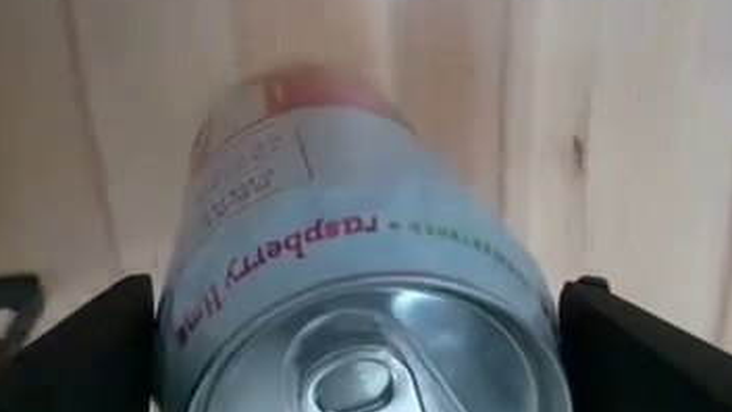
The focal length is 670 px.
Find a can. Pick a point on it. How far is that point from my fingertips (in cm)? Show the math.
Where the fingertips would meet: pixel (366, 310), depth ~ 10.9 cm
Can: pixel (362, 388), depth ~ 9.2 cm
Ahead = object depth - fingertip depth = 9.2 - 10.9 = -1.7 cm
Right of the fingertips ~ -0.2 cm
Down from the fingertips ~ 0.8 cm
Total distance = sqrt(ahead**2 + right**2 + down**2) = sqrt((-1.7)**2 + (-0.2)**2 + 0.8**2) = 1.9 cm
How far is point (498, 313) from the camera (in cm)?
9.0
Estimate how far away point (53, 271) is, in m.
0.211
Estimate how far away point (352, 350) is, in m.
0.091
